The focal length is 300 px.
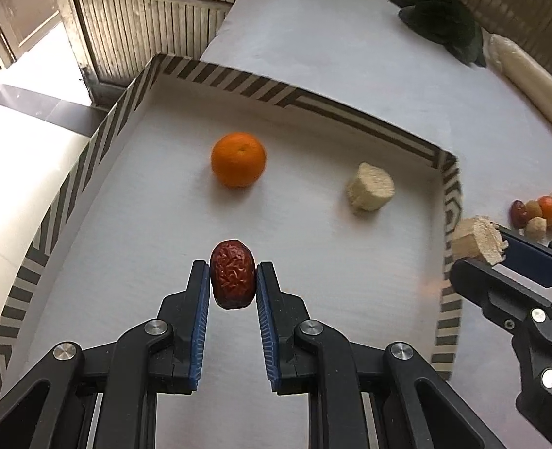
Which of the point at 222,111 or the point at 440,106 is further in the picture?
the point at 440,106

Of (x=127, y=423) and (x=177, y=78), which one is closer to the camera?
(x=127, y=423)

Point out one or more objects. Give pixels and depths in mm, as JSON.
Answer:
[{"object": "pale chunk", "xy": [371, 187], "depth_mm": 177}, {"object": "striped tray", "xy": [312, 97], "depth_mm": 177}, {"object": "red date", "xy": [232, 280], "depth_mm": 116}]

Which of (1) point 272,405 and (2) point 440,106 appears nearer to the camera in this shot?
(1) point 272,405

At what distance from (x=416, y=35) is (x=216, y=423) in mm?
454

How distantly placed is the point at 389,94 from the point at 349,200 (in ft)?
0.43

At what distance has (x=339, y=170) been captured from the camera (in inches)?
7.80

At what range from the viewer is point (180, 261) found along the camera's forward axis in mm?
156

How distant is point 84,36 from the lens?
724 mm

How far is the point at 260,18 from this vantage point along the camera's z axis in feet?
0.85

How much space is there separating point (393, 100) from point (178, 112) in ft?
0.62

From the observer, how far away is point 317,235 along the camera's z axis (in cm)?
17.9

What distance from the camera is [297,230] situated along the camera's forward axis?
17.7 centimetres

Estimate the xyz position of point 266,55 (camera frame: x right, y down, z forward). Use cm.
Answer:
(-0.4, -14.7, 23.2)

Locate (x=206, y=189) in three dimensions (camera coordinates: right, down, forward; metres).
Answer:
(-0.041, -0.021, 0.173)

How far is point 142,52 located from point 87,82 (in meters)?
0.38

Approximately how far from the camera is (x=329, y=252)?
0.581 feet

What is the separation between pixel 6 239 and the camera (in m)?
0.78
